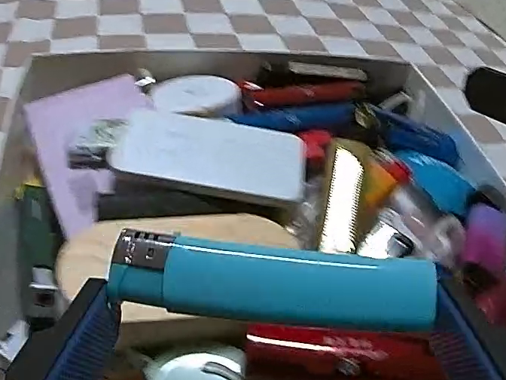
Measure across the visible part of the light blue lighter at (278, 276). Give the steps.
True size ~ 1.8 cm
Opposite edges: (274, 323), (281, 248)
Size in pixels = sqrt((281 - 274)**2 + (323 - 248)**2) = 75 px
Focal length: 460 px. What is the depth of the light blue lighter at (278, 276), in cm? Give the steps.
Distance = focal length * true size / size in pixels = 460 * 1.8 / 75 = 11.0 cm
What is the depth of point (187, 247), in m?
0.11
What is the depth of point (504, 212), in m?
0.22
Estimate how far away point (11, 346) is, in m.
0.14
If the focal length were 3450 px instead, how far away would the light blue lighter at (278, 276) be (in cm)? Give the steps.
Distance = focal length * true size / size in pixels = 3450 * 1.8 / 75 = 82.8 cm
